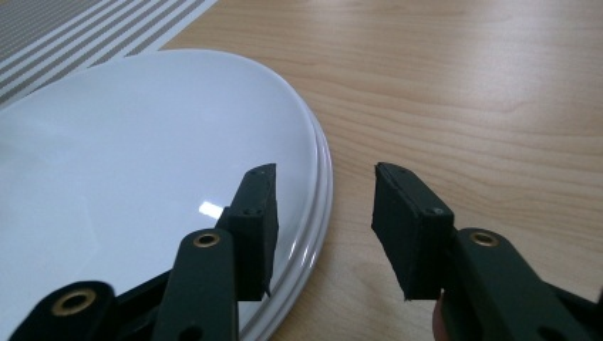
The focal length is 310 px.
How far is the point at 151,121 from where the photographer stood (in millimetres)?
190

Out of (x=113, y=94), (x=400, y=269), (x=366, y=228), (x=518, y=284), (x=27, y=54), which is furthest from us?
(x=27, y=54)

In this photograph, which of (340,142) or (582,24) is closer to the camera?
(340,142)

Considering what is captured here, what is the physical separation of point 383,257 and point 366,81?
0.397ft

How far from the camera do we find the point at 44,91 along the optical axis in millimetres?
190

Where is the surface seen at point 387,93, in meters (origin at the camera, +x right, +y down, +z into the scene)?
(0.055, -0.049, 0.196)

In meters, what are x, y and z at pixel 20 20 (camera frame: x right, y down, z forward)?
(-0.315, -0.168, 0.346)

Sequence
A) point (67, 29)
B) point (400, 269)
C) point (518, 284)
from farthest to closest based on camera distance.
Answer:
point (67, 29) > point (400, 269) > point (518, 284)

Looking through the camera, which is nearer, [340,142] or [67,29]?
[340,142]

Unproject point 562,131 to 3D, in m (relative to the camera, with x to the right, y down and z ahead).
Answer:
(0.137, -0.020, 0.161)

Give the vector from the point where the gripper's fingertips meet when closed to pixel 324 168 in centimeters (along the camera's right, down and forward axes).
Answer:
(0.2, -0.7, 3.3)

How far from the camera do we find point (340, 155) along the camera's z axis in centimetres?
17.0

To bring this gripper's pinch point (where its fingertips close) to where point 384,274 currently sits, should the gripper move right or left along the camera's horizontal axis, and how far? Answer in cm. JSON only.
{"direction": "right", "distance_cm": 2.6}

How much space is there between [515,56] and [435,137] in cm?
9.4

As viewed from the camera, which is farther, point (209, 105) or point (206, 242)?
point (209, 105)

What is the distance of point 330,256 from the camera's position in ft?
0.448

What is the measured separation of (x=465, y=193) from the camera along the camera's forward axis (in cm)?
14.6

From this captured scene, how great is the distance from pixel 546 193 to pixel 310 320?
12.1 cm

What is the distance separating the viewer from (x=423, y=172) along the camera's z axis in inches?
6.16

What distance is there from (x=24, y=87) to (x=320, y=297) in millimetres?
298

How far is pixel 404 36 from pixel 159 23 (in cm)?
22.9

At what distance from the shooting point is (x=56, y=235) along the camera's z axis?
150mm

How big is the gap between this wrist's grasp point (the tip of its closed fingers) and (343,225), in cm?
3.9

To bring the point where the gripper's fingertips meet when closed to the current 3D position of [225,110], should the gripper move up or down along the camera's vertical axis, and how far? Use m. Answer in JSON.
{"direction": "up", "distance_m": 0.042}

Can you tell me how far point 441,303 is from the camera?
0.075m

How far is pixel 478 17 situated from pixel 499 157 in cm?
14.0

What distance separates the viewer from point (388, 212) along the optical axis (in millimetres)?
88
